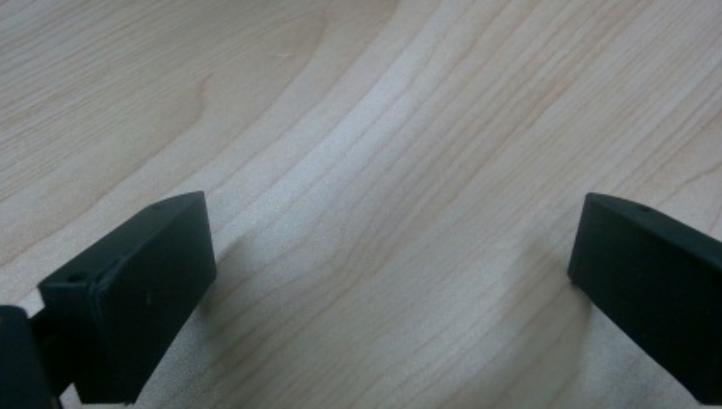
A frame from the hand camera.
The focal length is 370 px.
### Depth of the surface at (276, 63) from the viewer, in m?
roughly 0.115 m

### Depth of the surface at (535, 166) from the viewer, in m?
roughly 0.100 m

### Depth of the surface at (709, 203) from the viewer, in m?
roughly 0.096 m

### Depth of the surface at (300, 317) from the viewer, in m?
roughly 0.084 m

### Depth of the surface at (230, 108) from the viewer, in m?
roughly 0.108 m

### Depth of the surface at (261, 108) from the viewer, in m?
roughly 0.108 m

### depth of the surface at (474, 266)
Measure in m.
roughly 0.089 m

